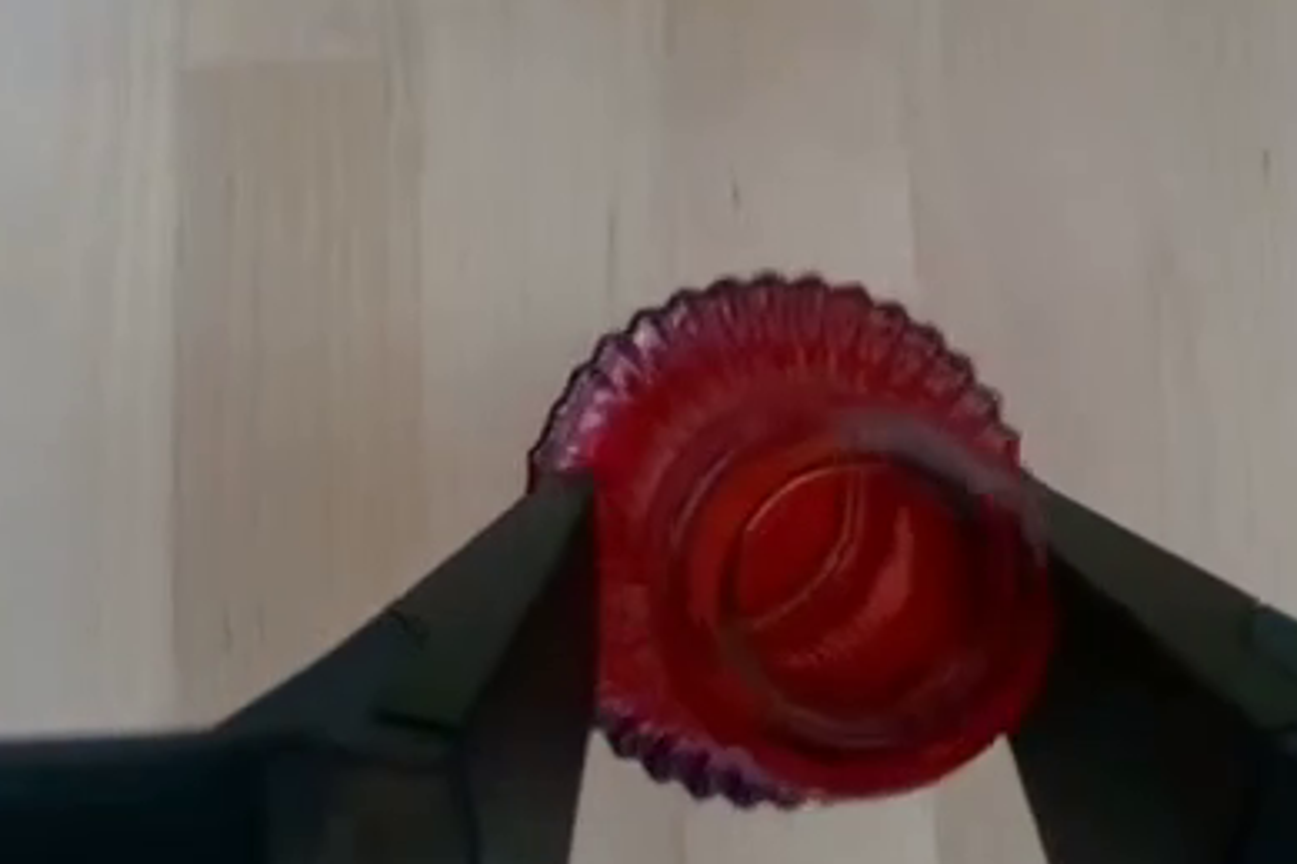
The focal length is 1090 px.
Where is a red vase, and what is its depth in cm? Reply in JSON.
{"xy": [825, 592], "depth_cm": 8.9}
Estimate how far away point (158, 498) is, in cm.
19.9
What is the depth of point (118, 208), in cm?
20.3
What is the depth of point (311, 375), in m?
0.202
